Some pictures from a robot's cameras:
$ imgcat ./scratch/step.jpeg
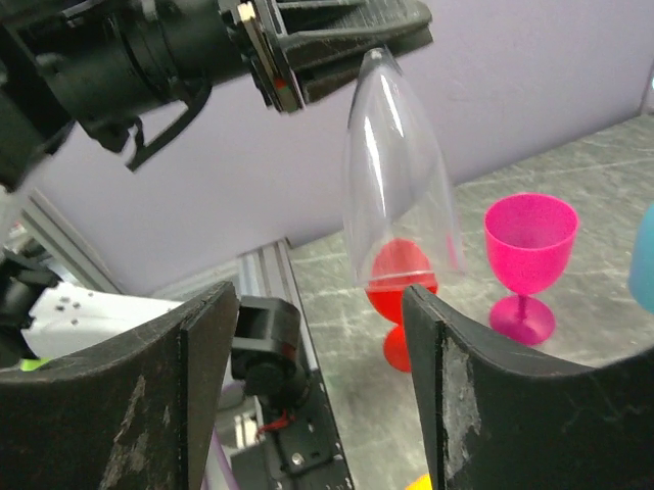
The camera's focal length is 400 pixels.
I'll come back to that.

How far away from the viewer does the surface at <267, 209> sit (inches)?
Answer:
about 26.7 inches
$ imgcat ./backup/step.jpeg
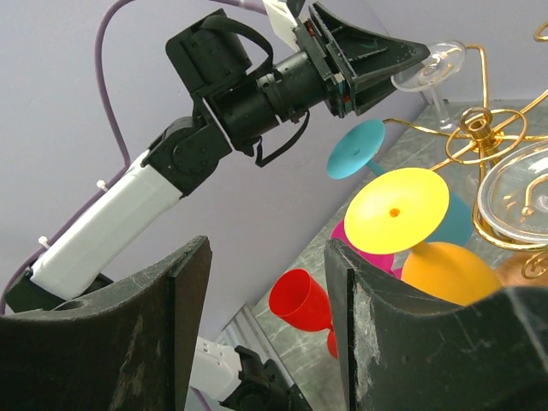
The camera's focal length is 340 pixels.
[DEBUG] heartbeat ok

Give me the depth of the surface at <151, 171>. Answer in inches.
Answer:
about 13.3 inches
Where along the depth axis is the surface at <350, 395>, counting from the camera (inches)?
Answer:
about 3.9 inches
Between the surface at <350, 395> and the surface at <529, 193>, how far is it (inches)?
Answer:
about 5.9 inches
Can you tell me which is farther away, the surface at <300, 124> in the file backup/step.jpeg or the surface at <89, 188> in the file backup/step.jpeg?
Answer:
the surface at <300, 124> in the file backup/step.jpeg
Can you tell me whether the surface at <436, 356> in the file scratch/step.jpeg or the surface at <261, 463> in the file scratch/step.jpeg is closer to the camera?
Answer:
the surface at <436, 356> in the file scratch/step.jpeg
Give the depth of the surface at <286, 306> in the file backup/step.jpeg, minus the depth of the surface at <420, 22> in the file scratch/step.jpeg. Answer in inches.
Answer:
13.4 inches
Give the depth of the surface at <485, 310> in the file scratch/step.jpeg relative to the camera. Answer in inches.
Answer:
about 20.3 inches
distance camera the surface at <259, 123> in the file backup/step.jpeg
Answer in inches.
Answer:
about 13.9 inches
